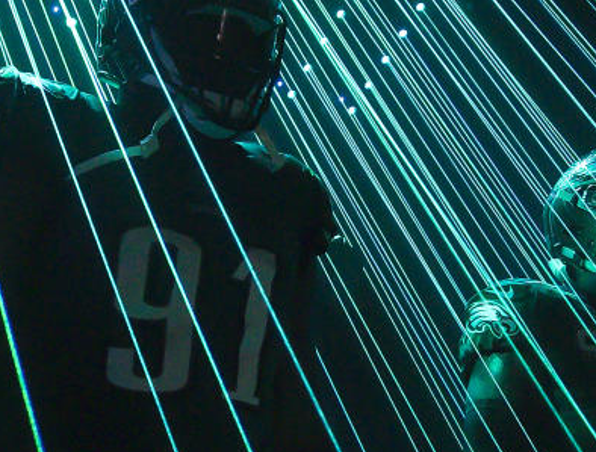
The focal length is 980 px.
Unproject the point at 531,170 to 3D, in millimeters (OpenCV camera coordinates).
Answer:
(1311, -318, 5427)

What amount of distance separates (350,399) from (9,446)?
3044 mm

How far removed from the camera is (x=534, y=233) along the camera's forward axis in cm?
528

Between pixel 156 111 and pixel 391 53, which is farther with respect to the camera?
pixel 391 53

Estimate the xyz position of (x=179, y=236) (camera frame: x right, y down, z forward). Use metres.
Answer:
(-0.26, 0.02, 2.25)

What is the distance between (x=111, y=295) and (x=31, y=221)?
0.72 feet

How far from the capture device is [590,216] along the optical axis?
147 inches

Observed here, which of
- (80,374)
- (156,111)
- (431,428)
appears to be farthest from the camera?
(431,428)

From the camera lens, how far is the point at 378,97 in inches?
211

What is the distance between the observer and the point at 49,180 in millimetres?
2187

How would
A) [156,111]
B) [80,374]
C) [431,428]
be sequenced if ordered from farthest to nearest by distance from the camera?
[431,428] > [156,111] > [80,374]

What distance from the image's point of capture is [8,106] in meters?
2.20

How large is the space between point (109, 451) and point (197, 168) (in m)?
0.69

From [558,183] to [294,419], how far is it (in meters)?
2.00

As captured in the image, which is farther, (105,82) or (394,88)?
(394,88)

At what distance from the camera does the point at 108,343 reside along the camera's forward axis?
2107 mm

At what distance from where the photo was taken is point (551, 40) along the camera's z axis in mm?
5581

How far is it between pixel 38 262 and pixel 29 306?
10cm

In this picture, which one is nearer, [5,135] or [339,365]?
[5,135]

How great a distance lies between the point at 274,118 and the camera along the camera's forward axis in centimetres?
526

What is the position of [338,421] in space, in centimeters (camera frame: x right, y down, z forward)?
(20, 95, 479)

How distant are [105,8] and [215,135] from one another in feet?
1.52

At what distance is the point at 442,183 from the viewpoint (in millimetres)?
5190
